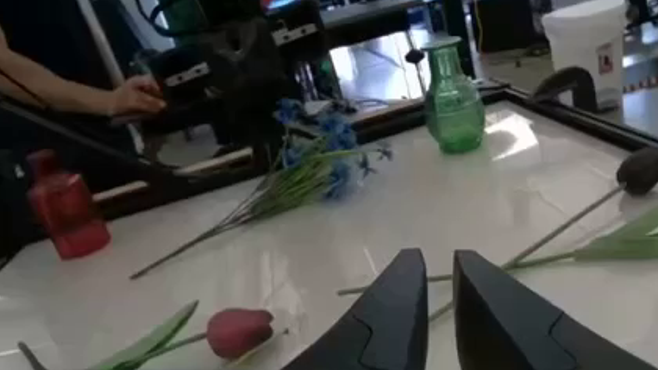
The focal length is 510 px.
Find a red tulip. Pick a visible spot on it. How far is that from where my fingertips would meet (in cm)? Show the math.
Where the fingertips would meet: pixel (442, 266), depth ≈ 10.9 cm
Red tulip: pixel (240, 330), depth ≈ 35.4 cm
Ahead = object depth - fingertip depth = 35.4 - 10.9 = 24.5 cm
Right of the fingertips ≈ -11.8 cm
Down from the fingertips ≈ 8.7 cm
Total distance = √(ahead² + right² + down²) = √(24.5² + (-11.8)² + 8.7²) = 28.6 cm
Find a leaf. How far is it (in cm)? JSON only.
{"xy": [157, 339], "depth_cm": 39.9}
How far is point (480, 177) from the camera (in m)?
0.552
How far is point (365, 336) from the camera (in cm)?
6.6
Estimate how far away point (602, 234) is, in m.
0.400
